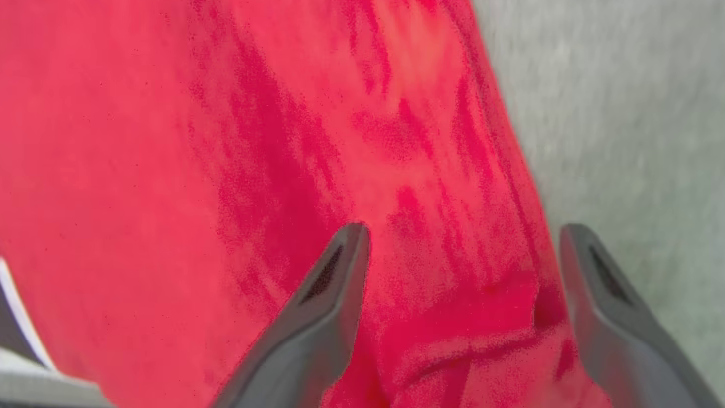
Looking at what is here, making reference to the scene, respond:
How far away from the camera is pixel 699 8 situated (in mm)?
89

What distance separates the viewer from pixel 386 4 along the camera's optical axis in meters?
0.112

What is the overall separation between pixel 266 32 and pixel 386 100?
35 millimetres

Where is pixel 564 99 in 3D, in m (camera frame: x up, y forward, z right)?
(0.024, 0.106, 0.046)

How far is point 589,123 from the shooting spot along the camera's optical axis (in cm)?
10.5

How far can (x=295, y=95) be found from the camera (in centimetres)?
12.7

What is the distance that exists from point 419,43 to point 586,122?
0.043 m

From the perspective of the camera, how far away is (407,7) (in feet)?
0.363

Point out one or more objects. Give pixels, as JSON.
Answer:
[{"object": "red hem", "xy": [457, 395]}]

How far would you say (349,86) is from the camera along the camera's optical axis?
0.396 ft

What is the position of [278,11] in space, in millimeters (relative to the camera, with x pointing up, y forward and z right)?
(47, 123, -20)

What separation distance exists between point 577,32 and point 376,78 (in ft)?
0.155

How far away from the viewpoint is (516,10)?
10.6 centimetres

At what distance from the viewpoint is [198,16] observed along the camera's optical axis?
13.0 centimetres
